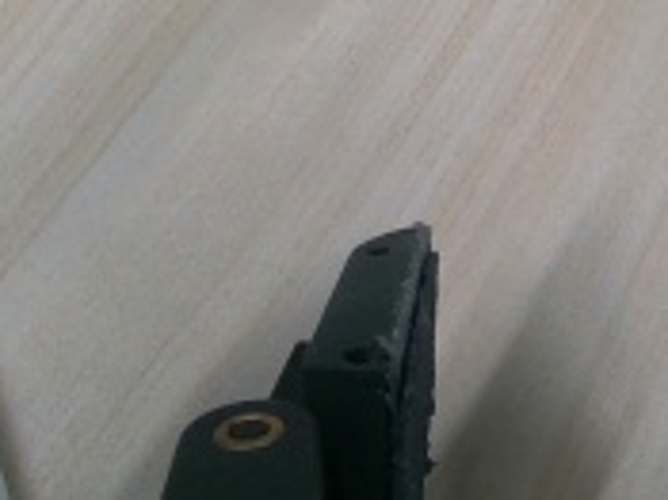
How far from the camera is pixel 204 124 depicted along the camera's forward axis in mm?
140

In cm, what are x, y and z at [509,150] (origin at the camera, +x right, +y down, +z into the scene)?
(3.0, -1.7, 13.7)

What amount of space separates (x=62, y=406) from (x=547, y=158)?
0.272ft

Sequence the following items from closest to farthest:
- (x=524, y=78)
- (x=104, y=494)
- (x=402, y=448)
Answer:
(x=402, y=448) < (x=104, y=494) < (x=524, y=78)

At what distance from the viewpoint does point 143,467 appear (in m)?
0.12

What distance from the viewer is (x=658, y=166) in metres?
0.14

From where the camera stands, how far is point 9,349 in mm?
128

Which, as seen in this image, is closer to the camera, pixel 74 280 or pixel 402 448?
pixel 402 448

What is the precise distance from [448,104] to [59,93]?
0.06 meters

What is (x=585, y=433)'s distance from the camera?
4.76 inches

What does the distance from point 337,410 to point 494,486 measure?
0.05 m

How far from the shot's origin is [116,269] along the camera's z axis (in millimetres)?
132

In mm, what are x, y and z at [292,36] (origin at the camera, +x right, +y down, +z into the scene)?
(-6, -37, 145)

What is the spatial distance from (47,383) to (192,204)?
3.3 centimetres

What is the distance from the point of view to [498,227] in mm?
133

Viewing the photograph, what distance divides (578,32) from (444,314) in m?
0.06

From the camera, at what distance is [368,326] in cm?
8.0

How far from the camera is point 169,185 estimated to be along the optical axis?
0.448 feet

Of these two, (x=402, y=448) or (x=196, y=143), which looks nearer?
(x=402, y=448)

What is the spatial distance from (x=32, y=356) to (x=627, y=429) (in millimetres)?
88

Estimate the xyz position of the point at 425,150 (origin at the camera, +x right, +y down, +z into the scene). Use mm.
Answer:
(16, -17, 137)

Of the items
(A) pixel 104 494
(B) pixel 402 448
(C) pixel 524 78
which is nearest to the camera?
(B) pixel 402 448
